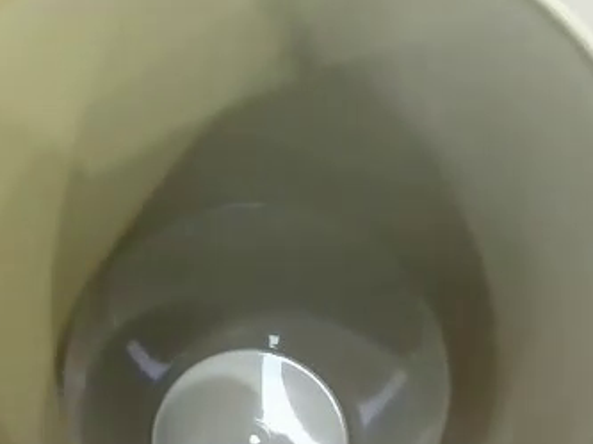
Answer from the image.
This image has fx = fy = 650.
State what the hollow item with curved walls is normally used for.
It is normally used for holding things inside it.
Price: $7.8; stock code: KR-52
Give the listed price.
The listed price is $7.8.
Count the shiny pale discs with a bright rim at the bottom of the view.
There is one shiny pale disc with a bright rim.
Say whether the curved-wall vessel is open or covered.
Open
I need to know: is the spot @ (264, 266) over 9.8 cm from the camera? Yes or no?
Yes
